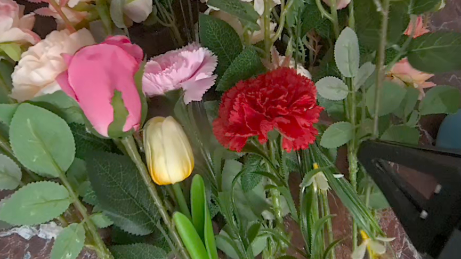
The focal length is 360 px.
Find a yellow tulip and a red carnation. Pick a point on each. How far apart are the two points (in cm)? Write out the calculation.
Yellow tulip: pixel (167, 146), depth ≈ 24.1 cm
Red carnation: pixel (271, 102), depth ≈ 22.7 cm
Difference in the image plane ≈ 7.3 cm
Depth difference = 24.1 − 22.7 = 1.4 cm
Total distance = √(difference in the image plane² + depth difference²) = √(7.3² + 1.4²) = 7.4 cm
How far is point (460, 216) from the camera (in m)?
0.23
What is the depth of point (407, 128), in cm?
34.9
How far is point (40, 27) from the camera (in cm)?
29.7
